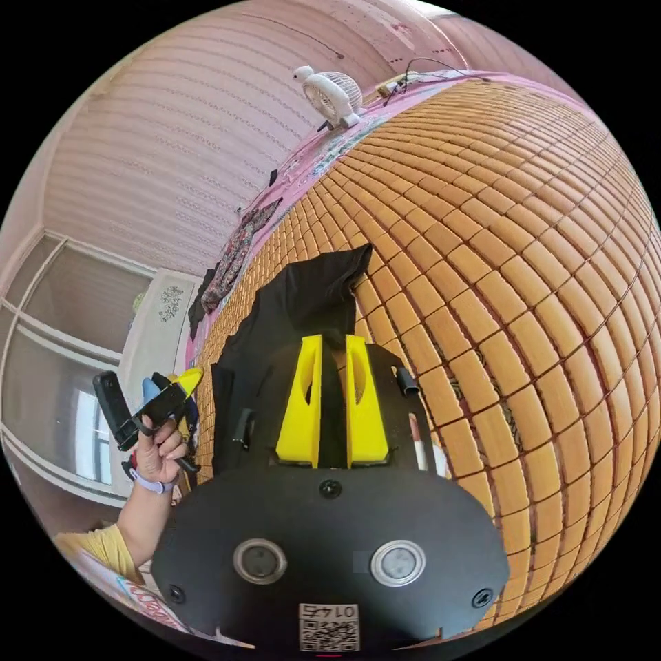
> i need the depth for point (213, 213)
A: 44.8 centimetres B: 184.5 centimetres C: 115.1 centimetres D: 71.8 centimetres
C
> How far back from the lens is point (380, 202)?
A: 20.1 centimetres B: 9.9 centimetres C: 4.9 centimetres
A
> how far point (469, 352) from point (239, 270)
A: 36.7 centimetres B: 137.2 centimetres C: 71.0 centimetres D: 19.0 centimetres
C
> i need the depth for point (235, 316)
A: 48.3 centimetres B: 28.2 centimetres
A
